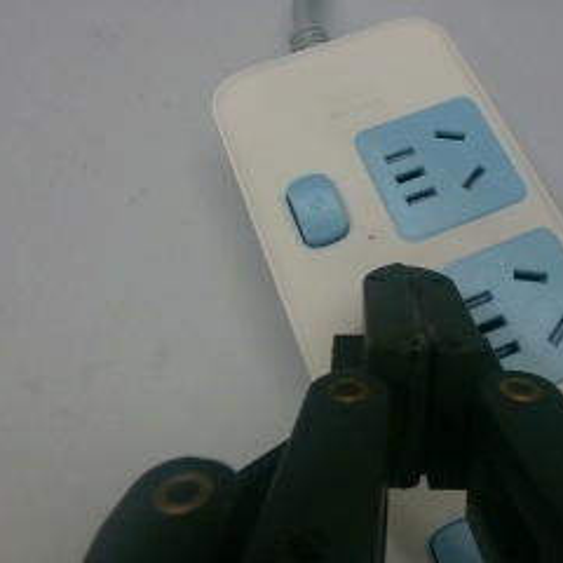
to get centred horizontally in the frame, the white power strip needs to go left.
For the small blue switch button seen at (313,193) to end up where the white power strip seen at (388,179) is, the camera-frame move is 0.018 m to the right, 0.004 m up and 0.003 m forward.
